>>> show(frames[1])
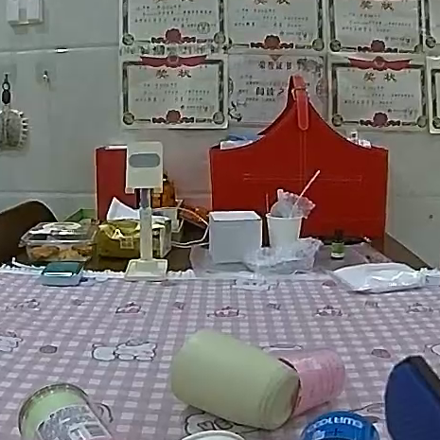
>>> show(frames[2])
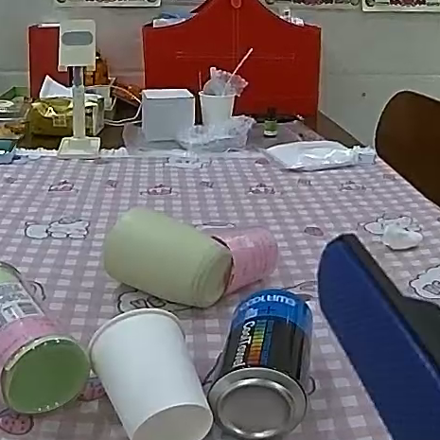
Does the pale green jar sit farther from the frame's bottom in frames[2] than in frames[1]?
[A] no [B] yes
B
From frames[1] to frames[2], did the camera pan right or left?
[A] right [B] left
A
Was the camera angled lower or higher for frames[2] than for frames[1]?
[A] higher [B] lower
B
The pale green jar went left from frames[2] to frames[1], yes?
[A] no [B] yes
A
